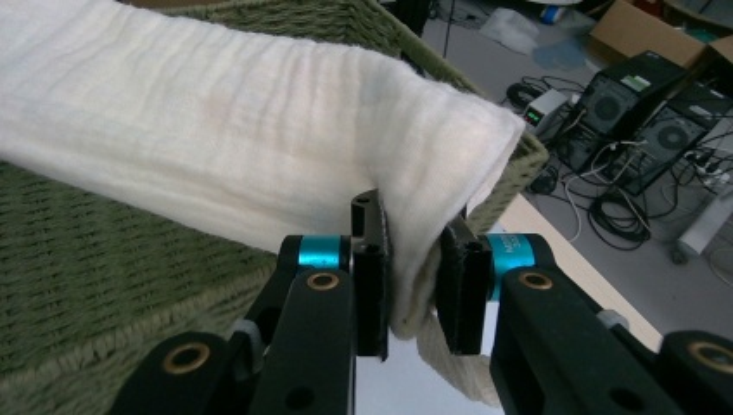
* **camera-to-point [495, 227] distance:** 14.6 inches
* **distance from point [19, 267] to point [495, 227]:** 15.2 inches
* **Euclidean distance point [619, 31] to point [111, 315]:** 99.0 inches
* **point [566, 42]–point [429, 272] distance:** 103.9 inches
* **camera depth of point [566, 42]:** 87.8 inches
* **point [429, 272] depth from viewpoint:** 3.6 inches
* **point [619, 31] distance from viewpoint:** 78.1 inches
